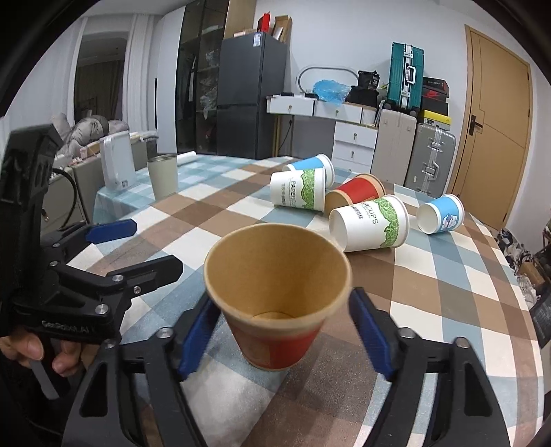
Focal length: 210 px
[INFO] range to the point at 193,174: 78.0 cm.
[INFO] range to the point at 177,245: 24.8 cm.
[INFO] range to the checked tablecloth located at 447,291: 20.7 cm.
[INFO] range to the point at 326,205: 32.9 cm.
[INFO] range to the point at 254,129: 196.5 cm.
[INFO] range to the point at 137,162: 99.2 cm.
